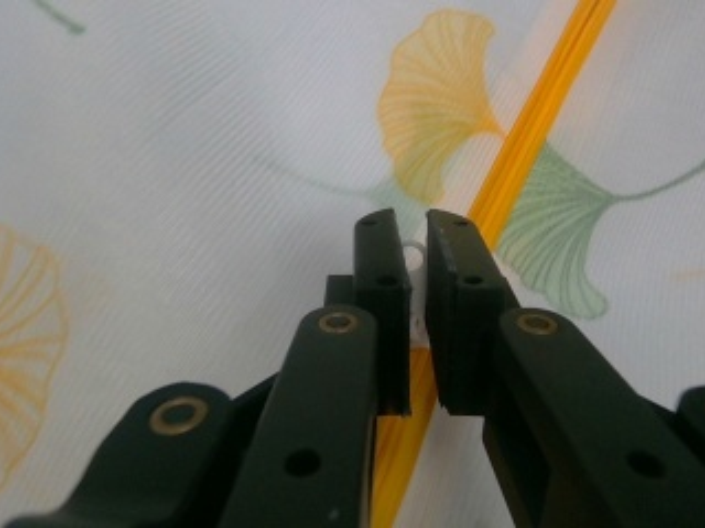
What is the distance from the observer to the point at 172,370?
103 mm

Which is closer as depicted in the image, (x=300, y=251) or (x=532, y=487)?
(x=532, y=487)

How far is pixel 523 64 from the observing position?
129 millimetres

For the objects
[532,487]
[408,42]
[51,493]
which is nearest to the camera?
[532,487]

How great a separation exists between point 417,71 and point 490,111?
0.02 meters

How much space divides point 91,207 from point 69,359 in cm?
3.2

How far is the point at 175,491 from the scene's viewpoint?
0.05 meters

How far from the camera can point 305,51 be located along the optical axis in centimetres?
12.1

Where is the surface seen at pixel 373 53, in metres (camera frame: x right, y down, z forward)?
(0.006, -0.055, 0.124)

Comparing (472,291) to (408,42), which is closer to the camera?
(472,291)

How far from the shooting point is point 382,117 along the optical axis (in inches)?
4.69

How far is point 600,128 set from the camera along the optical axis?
12.7 cm

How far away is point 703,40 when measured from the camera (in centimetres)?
14.1

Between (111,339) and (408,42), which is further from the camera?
(408,42)

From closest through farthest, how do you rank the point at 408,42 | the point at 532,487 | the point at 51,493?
the point at 532,487 < the point at 51,493 < the point at 408,42

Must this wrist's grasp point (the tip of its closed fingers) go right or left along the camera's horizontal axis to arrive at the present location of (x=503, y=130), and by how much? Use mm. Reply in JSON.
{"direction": "right", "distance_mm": 29}

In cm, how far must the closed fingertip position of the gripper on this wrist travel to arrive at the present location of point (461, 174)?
2.7

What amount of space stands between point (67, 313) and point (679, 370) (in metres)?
0.14

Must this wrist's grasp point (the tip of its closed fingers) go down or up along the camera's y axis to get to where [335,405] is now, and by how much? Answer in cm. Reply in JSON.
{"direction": "down", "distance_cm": 2.2}

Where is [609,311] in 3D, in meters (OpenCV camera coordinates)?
(0.063, 0.012, 0.114)

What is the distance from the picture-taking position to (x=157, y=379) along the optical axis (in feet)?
0.34

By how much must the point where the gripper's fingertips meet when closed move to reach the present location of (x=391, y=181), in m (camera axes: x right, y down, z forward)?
(-0.001, -0.016, 0.009)

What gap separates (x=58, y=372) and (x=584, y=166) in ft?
0.44

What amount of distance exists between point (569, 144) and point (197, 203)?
0.313 feet

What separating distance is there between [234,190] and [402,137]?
0.04m

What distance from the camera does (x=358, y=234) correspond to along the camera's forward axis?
9.0 cm

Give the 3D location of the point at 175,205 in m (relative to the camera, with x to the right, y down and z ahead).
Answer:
(-0.039, -0.013, 0.107)
